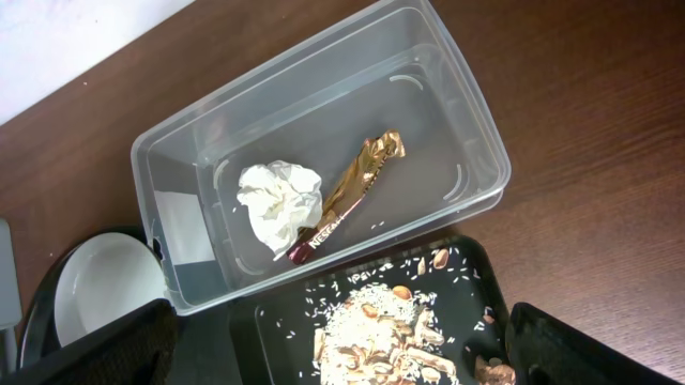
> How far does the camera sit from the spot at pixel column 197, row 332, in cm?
I'd say 41.9 cm.
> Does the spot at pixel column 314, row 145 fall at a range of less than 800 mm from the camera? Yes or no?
yes
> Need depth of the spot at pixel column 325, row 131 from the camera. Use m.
I'd say 0.400 m.
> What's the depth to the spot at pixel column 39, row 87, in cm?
Depth: 53.1 cm.
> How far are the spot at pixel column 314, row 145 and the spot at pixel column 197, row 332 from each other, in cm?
Close to 26.6 cm.
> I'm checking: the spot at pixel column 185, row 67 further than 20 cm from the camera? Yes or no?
yes
